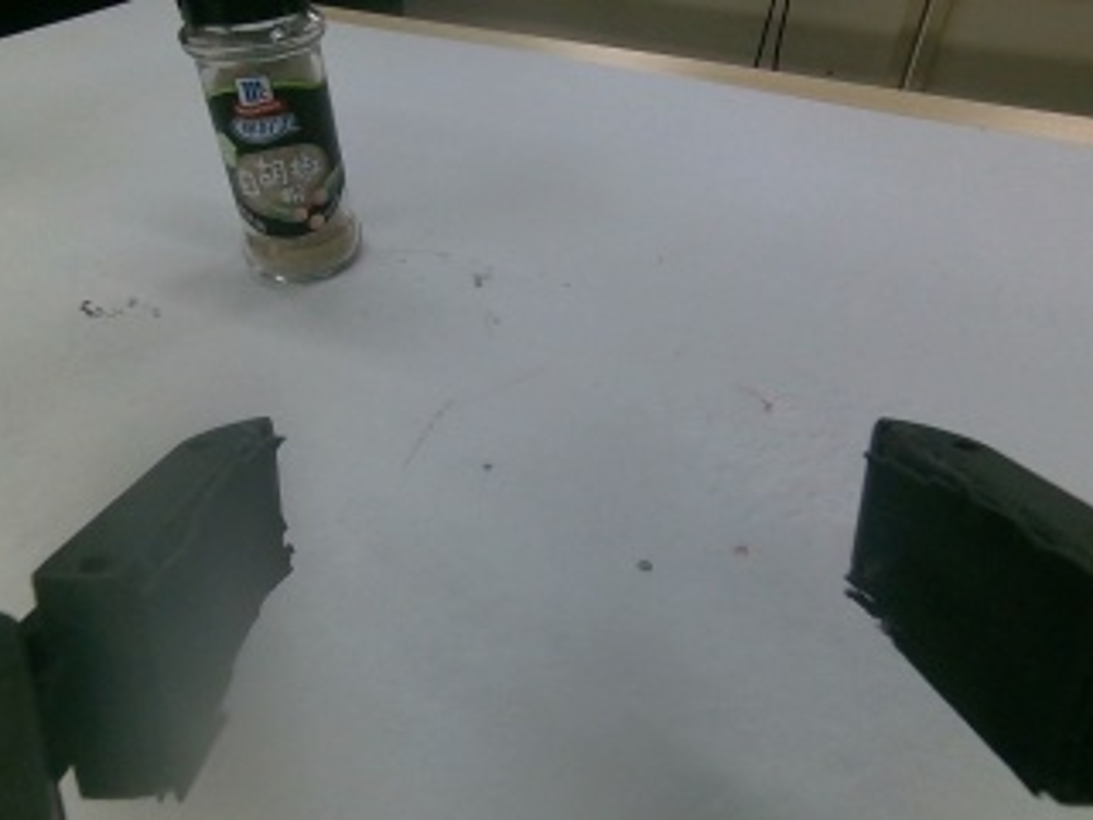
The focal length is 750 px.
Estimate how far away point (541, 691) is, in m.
0.14
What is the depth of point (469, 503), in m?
0.18
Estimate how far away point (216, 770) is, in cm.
13.1
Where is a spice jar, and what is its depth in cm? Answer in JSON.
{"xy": [247, 39], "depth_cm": 20.3}
